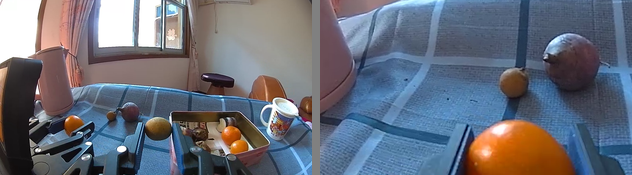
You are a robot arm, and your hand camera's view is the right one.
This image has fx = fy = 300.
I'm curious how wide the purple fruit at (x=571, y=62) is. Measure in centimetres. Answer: 5.2
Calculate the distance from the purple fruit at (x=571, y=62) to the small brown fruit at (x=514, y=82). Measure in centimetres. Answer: 5.3
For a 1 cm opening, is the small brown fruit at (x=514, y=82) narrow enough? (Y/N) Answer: N.
